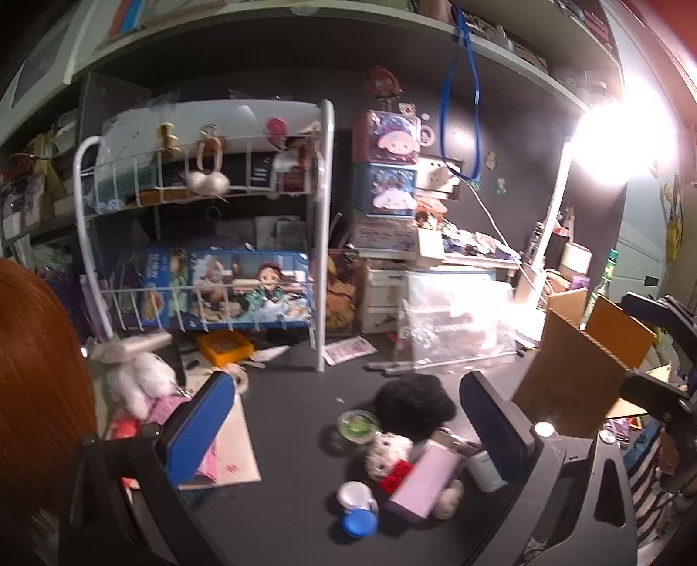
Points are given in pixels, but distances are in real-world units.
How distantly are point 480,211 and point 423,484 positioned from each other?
0.605m

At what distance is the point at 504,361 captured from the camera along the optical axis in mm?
417

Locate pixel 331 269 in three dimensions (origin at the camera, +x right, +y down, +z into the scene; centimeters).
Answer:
(-2.5, -4.0, 42.1)

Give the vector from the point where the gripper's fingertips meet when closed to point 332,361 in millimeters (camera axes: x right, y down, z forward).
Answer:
(-23, 70, 277)

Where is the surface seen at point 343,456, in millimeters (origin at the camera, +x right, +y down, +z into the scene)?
(-4, 183, 262)

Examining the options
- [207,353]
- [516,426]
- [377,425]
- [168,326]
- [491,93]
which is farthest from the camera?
[491,93]

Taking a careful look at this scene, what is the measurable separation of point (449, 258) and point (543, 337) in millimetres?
221

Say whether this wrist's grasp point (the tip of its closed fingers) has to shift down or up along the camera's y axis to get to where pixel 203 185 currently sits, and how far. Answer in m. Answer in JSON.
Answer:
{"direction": "up", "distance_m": 0.142}

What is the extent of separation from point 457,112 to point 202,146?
21.29 inches

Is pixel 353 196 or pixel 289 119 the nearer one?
pixel 289 119

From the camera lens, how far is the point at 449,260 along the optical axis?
0.438 m

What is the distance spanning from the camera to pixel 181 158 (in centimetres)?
23.1

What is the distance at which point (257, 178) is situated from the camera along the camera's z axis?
0.268 meters

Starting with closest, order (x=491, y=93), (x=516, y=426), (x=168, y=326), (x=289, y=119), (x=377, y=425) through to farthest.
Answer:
1. (x=516, y=426)
2. (x=289, y=119)
3. (x=377, y=425)
4. (x=168, y=326)
5. (x=491, y=93)

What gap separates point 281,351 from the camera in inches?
16.61

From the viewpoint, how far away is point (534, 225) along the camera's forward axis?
24.22 inches

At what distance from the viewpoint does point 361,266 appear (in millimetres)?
448

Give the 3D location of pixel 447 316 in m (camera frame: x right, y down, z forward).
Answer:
(0.160, 0.035, 0.408)

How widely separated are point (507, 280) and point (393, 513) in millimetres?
476

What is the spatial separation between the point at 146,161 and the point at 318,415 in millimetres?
385

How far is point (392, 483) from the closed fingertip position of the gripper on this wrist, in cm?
17.6

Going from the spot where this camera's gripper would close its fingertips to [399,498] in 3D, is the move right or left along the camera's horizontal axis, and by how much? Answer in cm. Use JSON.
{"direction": "right", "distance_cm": 4.9}

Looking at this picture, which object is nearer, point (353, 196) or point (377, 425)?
point (377, 425)

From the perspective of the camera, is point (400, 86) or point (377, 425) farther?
point (400, 86)

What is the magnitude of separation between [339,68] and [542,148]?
573 mm

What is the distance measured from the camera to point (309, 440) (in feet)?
0.914

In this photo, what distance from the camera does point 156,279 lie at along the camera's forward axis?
31.6 cm
